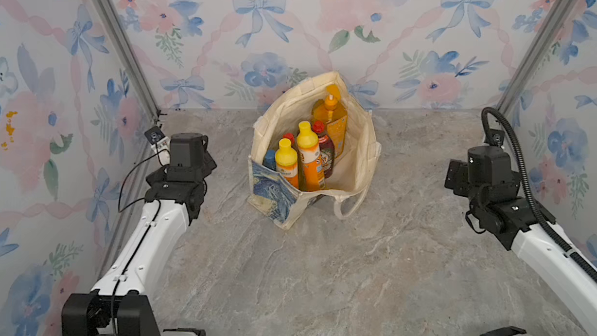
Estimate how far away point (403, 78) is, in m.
1.18
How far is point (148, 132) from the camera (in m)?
0.73
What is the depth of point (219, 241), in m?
0.94
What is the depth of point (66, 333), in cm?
41.2
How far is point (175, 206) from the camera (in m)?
0.57
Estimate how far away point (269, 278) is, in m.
0.88
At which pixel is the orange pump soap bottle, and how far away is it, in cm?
(333, 115), 100.0 cm
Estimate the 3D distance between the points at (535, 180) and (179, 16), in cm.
114.7
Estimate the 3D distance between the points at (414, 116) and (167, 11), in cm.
83.0
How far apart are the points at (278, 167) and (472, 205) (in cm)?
43.1
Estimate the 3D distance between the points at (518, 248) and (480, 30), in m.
0.72
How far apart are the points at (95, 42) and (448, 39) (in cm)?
97.0
